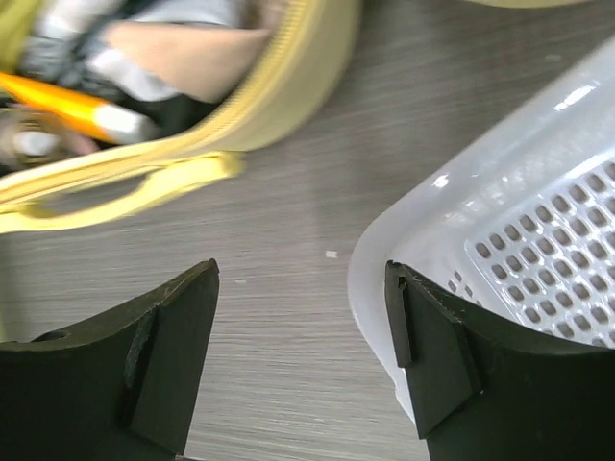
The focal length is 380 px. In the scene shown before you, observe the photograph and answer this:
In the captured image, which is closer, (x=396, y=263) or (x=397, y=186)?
(x=396, y=263)

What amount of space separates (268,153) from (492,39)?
15.6 cm

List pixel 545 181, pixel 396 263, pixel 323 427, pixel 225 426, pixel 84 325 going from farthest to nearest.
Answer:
pixel 225 426
pixel 323 427
pixel 545 181
pixel 396 263
pixel 84 325

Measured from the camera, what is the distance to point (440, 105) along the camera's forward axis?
226 millimetres

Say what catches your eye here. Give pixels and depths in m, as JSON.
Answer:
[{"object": "white perforated basket", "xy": [538, 241], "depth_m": 0.214}]

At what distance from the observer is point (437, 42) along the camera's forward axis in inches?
8.72

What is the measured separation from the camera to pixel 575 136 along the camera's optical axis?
0.197 meters

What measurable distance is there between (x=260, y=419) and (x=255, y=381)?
34 millimetres

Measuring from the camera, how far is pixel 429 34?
22.2 centimetres

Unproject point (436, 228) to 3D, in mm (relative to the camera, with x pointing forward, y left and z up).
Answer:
(231, -78, 1)

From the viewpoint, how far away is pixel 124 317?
0.090 meters

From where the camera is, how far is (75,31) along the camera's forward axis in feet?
0.735

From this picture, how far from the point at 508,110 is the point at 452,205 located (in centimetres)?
6.2

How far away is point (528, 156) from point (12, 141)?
31.2 centimetres

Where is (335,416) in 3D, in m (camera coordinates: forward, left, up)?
(0.289, -0.021, -0.144)

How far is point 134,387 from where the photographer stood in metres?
0.082

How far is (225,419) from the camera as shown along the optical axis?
331 millimetres
